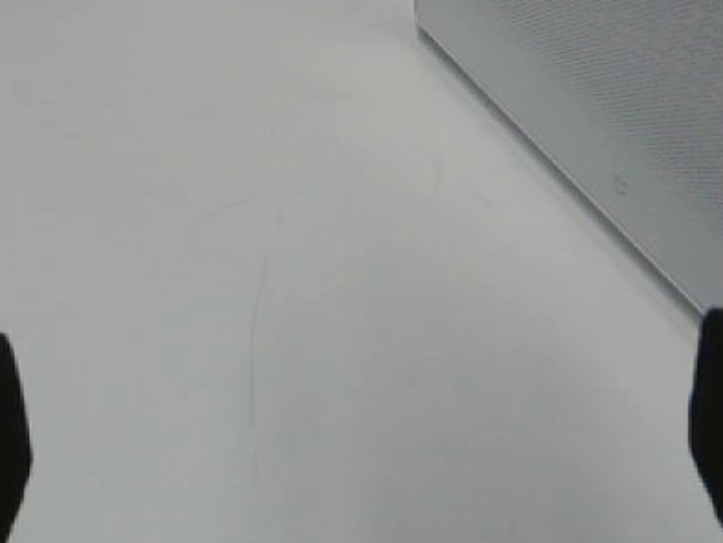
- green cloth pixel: not in view
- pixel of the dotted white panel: <696, 26>
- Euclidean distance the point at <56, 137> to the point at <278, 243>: 0.149 m
